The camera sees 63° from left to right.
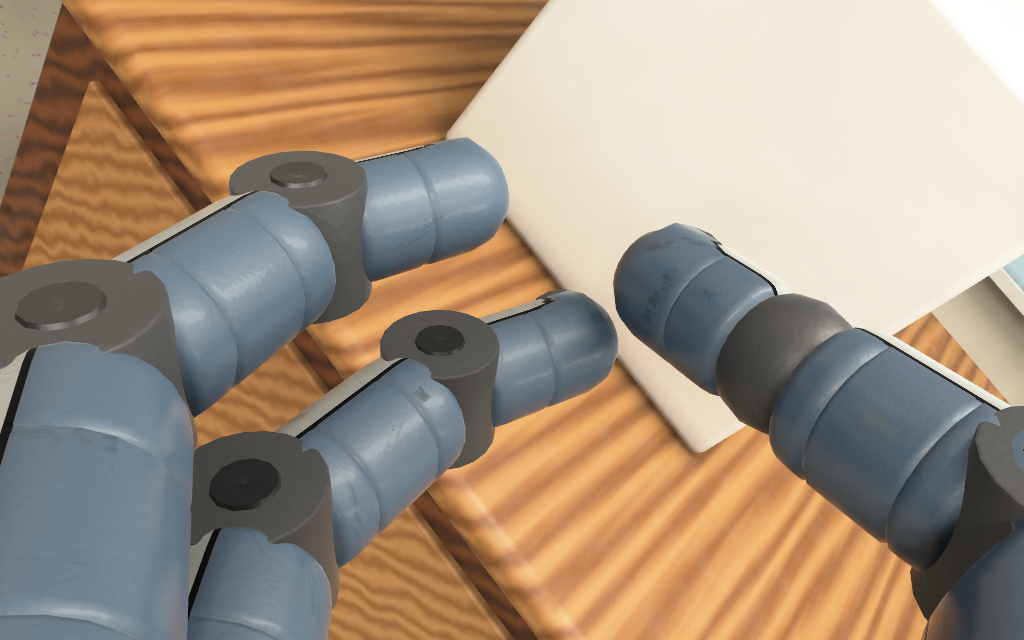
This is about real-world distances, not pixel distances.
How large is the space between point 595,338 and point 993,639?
0.215 ft

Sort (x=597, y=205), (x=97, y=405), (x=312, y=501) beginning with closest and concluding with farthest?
(x=97, y=405)
(x=312, y=501)
(x=597, y=205)

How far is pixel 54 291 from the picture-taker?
0.075m

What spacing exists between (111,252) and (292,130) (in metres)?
0.332

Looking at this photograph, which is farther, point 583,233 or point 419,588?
point 583,233

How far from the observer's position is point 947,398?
87 millimetres

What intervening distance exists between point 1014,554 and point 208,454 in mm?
79

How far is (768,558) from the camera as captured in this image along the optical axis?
1.071 m

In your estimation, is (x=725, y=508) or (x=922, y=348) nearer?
(x=725, y=508)

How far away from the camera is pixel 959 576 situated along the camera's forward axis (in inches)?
3.25

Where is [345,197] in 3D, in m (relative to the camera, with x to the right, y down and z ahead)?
(-0.019, -0.014, 0.097)

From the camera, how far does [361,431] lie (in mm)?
98

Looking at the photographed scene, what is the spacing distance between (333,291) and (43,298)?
3.2 cm

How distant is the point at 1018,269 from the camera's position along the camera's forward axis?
2.201m

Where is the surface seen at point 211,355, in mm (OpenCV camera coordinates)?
(-29, 3, 81)

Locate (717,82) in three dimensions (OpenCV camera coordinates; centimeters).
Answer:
(22.4, -25.9, 91.8)

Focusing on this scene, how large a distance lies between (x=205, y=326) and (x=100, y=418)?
19 millimetres

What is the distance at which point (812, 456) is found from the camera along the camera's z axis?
94 mm

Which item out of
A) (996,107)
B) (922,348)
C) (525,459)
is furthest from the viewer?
(922,348)

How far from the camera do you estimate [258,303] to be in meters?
0.086

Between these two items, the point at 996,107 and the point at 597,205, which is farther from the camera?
the point at 597,205

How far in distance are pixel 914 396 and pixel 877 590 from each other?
4.067 ft

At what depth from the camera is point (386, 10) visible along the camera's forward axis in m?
1.263
